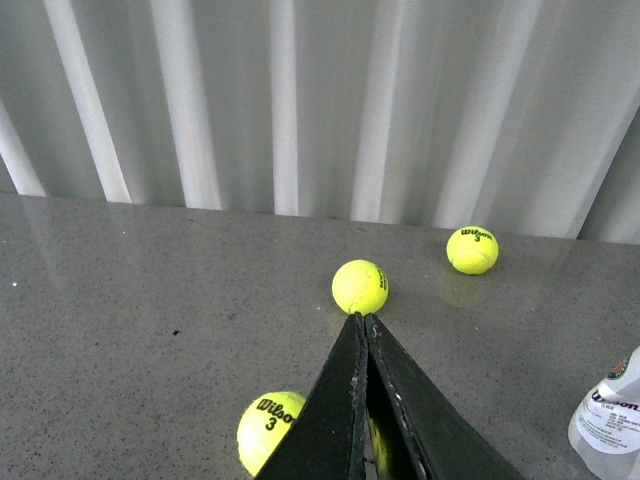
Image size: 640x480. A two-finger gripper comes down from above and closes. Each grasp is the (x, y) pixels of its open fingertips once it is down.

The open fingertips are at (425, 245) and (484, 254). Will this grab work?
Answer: No

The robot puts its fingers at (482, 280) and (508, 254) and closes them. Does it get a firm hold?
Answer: No

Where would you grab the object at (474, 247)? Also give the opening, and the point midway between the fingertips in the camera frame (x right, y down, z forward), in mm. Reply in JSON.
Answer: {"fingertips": [[443, 247], [502, 255]], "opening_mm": 82, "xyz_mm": [217, 8, 565]}

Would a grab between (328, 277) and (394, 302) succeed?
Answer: Yes

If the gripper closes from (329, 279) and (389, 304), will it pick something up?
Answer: Yes

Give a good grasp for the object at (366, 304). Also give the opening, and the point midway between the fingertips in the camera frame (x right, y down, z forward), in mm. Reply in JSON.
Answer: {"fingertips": [[332, 279], [389, 302]], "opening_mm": 75, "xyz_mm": [48, 53, 475]}

